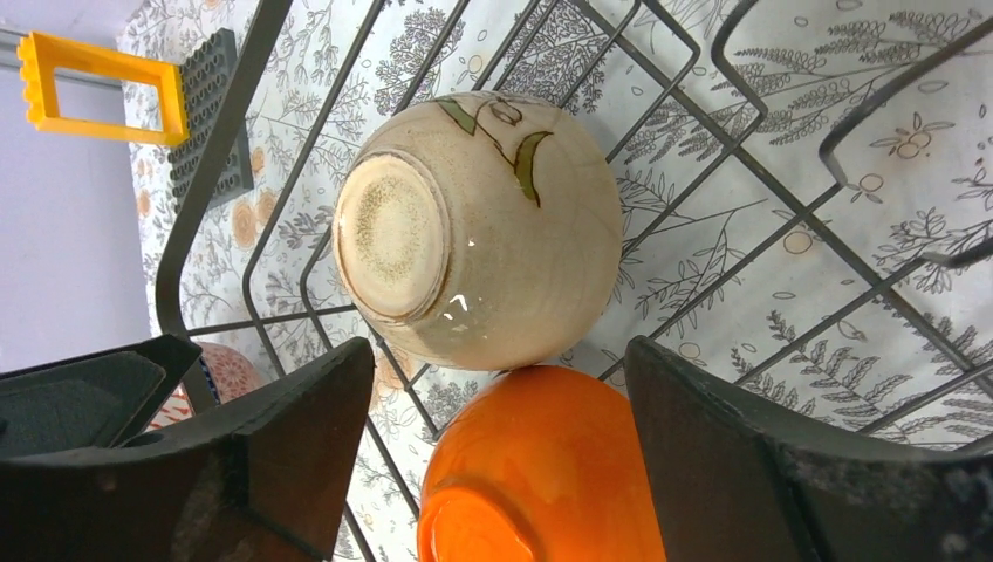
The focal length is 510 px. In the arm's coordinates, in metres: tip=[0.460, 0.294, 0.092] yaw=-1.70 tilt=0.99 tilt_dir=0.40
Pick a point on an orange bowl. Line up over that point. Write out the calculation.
Orange bowl: pixel (535, 479)
Going straight down, the gripper lands at: (570, 331)
Error right in the image ≈ 0.002 m
Error up in the image ≈ -0.045 m
Image right, in the arm's axes = (cos(yaw), sin(yaw)) = (cos(-1.70), sin(-1.70)) = (-0.129, -0.992)
Image up, in the arm's axes = (-sin(yaw), cos(yaw)) = (0.992, -0.129)
Move = error right × image right + error up × image up = 0.002 × (-0.129, -0.992) + (-0.045) × (0.992, -0.129) = (-0.045, 0.004) m
Goal = tip + move = (0.460, 0.294) + (-0.045, 0.004) = (0.415, 0.298) m
Distance to move = √((-0.045)² + 0.004²) = 0.045 m
Lined up before the move (within 0.02 m)? 0.045 ≥ 0.02, so no
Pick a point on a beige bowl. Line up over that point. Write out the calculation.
Beige bowl: pixel (477, 213)
Going straight down, the gripper lands at: (570, 331)
Error right in the image ≈ -0.007 m
Error up in the image ≈ 0.039 m
Image right, in the arm's axes = (cos(yaw), sin(yaw)) = (cos(-1.70), sin(-1.70)) = (-0.129, -0.992)
Image up, in the arm's axes = (-sin(yaw), cos(yaw)) = (0.992, -0.129)
Move = error right × image right + error up × image up = -0.007 × (-0.129, -0.992) + 0.039 × (0.992, -0.129) = (0.040, 0.002) m
Goal = tip + move = (0.460, 0.294) + (0.040, 0.002) = (0.500, 0.296) m
Distance to move = √(0.040² + 0.002²) = 0.040 m
Lined up before the move (within 0.02 m)? 0.040 ≥ 0.02, so no
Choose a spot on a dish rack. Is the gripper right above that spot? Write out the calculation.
Dish rack: pixel (801, 211)
Going straight down, the gripper lands at: (570, 331)
Error right in the image ≈ 0.066 m
Error up in the image ≈ 0.042 m
Image right, in the arm's axes = (cos(yaw), sin(yaw)) = (cos(-1.70), sin(-1.70)) = (-0.129, -0.992)
Image up, in the arm's axes = (-sin(yaw), cos(yaw)) = (0.992, -0.129)
Move = error right × image right + error up × image up = 0.066 × (-0.129, -0.992) + 0.042 × (0.992, -0.129) = (0.033, -0.071) m
Goal = tip + move = (0.460, 0.294) + (0.033, -0.071) = (0.493, 0.223) m
Distance to move = √(0.033² + (-0.071)²) = 0.078 m
Lined up (within 0.02 m)? 0.078 ≥ 0.02, so no
